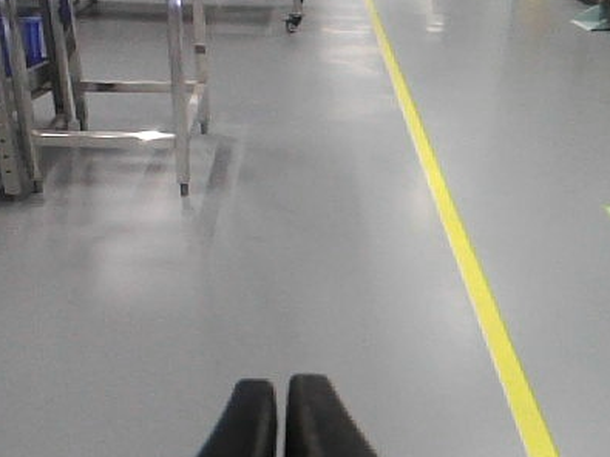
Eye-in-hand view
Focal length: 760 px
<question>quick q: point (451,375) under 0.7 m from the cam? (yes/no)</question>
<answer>No</answer>
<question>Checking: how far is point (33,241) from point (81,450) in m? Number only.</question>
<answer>0.86</answer>
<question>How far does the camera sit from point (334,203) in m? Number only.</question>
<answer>2.35</answer>
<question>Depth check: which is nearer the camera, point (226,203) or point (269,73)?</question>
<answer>point (226,203)</answer>
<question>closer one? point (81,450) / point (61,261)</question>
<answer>point (81,450)</answer>
